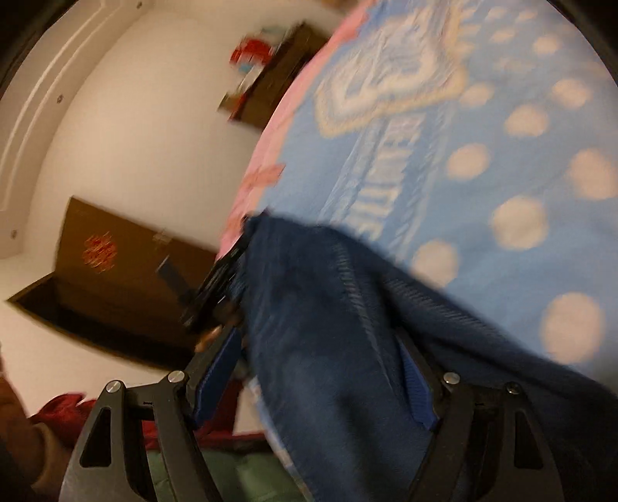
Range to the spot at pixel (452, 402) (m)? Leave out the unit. 0.058
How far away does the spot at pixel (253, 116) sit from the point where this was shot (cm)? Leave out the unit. 173.7
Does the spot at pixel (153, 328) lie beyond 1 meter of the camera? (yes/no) yes
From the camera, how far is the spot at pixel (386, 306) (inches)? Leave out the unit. 5.1
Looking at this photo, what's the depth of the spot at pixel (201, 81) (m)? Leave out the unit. 1.661
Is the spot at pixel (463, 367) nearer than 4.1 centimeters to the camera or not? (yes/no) no
